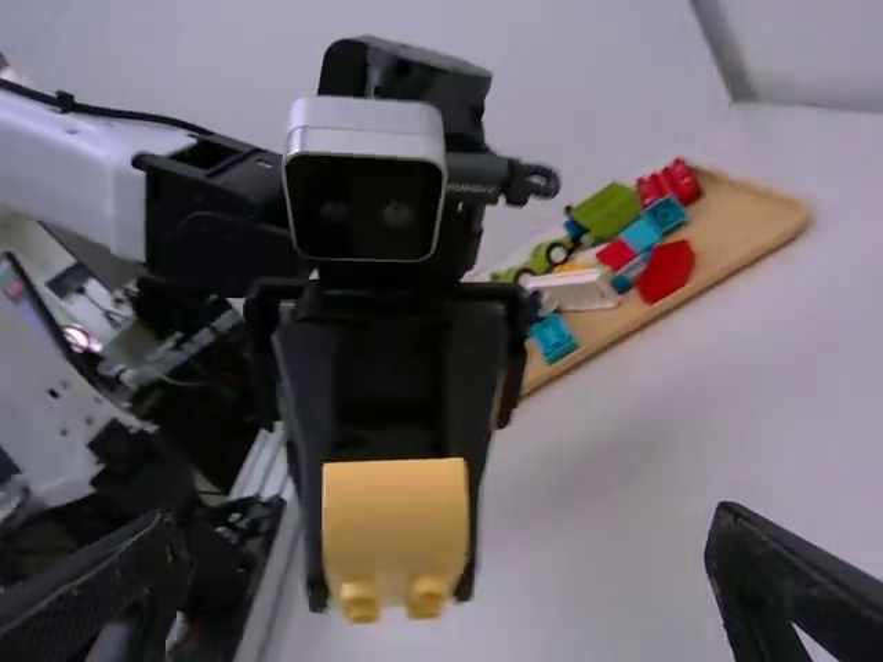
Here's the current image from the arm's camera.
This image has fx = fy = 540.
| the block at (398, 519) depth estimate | 11.7 cm |
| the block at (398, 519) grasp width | 3.2 cm |
